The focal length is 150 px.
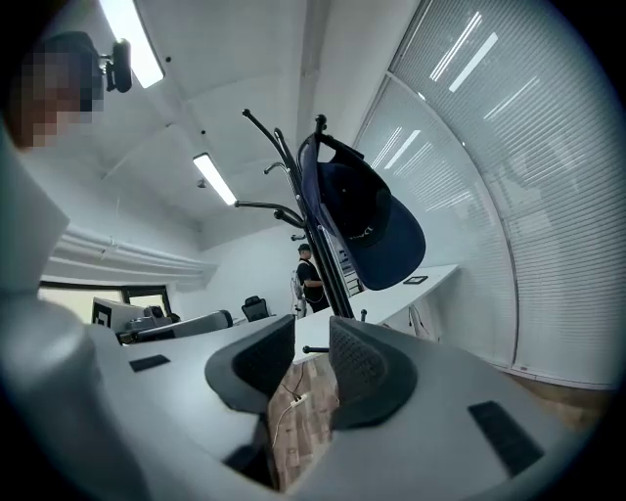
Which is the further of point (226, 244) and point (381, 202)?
point (226, 244)

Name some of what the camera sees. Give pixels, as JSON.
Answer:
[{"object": "cap", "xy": [371, 228]}]

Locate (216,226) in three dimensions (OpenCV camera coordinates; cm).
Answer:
(-241.0, -49.5, 329.2)

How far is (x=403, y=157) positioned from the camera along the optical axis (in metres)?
0.965

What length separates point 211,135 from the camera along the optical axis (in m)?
1.520

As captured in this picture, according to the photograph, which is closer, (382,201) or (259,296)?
(382,201)

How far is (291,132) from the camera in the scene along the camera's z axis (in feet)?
6.583

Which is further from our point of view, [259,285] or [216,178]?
[259,285]

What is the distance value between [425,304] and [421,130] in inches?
51.78

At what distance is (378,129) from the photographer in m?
1.056

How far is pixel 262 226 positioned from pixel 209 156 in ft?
7.146

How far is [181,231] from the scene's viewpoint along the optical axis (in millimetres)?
2584

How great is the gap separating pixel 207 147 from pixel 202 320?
2.598 m

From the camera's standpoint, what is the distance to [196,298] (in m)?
2.621

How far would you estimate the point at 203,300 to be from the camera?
2.846 metres

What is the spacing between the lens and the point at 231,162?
2.155m

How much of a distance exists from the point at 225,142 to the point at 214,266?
2663mm

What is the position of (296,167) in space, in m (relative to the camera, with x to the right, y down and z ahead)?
(-0.047, -0.226, 0.394)
